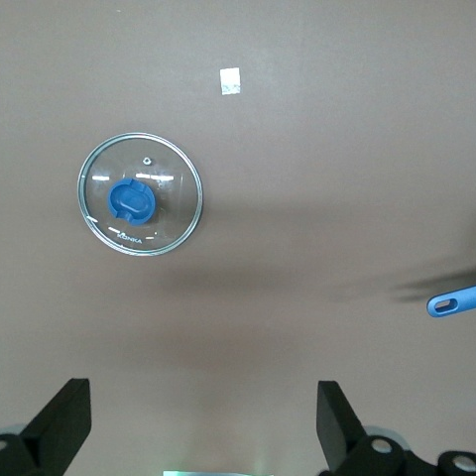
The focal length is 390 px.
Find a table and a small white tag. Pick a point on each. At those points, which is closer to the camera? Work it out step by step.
Table: pixel (203, 396), depth ≈ 62.5 cm
Small white tag: pixel (230, 81), depth ≈ 49.5 cm
Comparison: 49.5 < 62.5
Closer to the camera: small white tag
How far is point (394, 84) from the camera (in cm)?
49.4
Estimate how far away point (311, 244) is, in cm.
55.3
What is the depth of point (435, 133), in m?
0.510
